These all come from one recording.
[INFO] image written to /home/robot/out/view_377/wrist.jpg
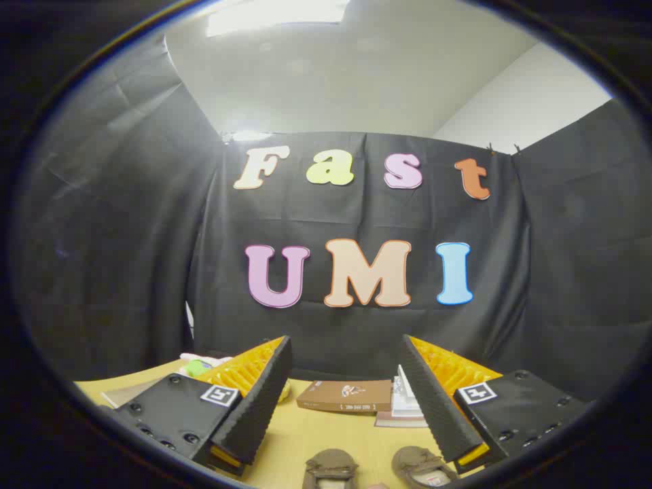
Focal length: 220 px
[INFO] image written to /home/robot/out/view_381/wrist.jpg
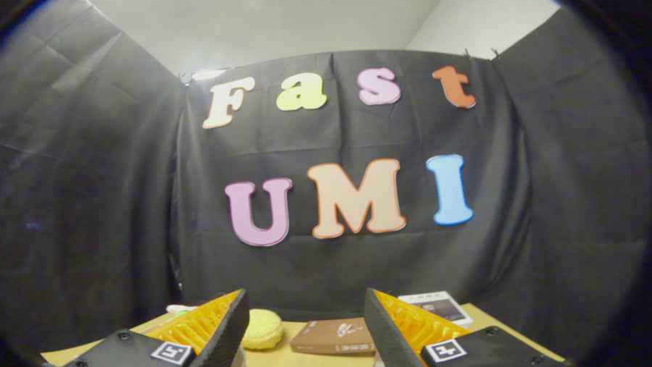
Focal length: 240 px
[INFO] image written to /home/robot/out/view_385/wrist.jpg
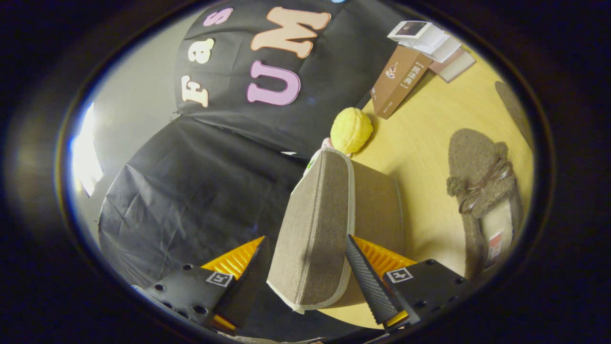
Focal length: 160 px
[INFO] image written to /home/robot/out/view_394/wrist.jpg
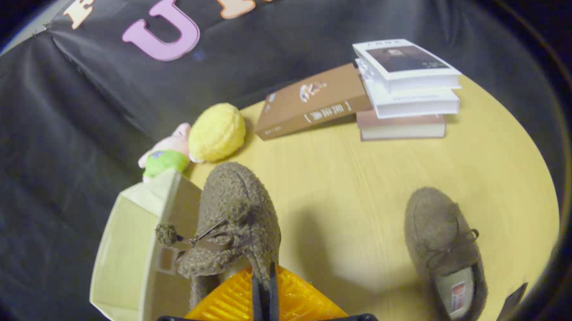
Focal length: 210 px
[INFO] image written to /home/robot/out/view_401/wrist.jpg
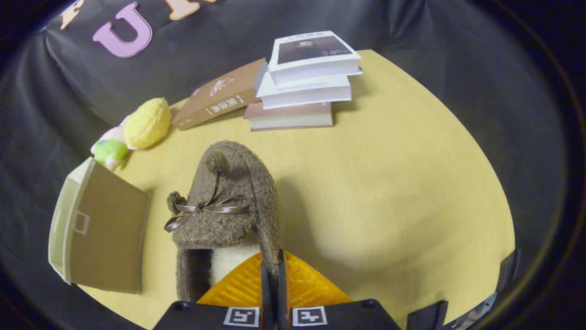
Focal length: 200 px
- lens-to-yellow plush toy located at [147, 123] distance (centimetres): 41.8
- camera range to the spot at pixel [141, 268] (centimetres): 26.5
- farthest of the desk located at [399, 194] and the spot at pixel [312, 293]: desk located at [399, 194]
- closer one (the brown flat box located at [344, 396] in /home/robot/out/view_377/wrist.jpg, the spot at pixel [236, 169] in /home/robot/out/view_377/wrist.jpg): brown flat box located at [344, 396] in /home/robot/out/view_377/wrist.jpg
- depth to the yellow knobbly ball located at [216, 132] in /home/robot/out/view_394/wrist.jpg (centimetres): 45.8
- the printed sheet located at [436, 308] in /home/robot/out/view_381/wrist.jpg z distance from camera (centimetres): 50.3
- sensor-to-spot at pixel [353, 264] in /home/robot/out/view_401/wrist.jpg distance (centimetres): 21.6
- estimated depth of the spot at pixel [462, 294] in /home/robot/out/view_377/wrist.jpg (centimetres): 79.2
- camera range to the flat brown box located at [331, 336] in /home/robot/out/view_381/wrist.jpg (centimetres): 48.8
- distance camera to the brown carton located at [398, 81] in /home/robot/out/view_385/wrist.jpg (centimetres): 26.7
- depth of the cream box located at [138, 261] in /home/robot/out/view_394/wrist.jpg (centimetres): 28.7
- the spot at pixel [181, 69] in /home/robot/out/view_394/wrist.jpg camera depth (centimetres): 67.2
